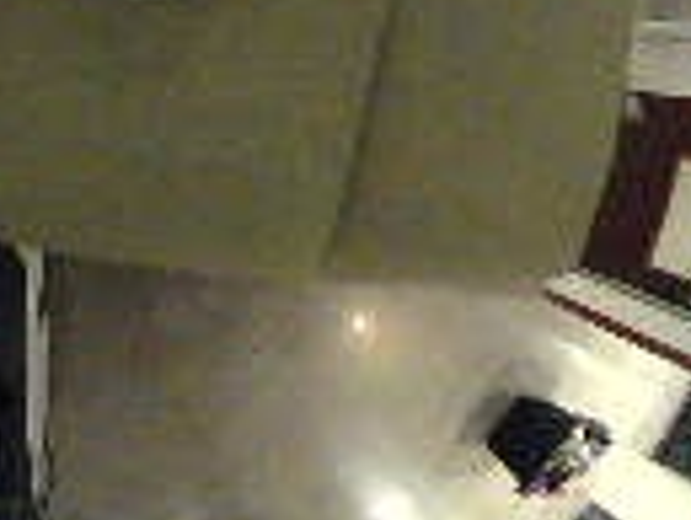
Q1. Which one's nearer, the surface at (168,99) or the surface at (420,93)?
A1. surface at (168,99)

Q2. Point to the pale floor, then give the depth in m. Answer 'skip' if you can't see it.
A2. (281,415), 1.197 m

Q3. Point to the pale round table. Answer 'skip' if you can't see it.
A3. skip

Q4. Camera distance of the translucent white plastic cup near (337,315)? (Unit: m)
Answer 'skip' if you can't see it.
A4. skip

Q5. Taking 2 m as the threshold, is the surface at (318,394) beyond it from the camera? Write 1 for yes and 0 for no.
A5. 0

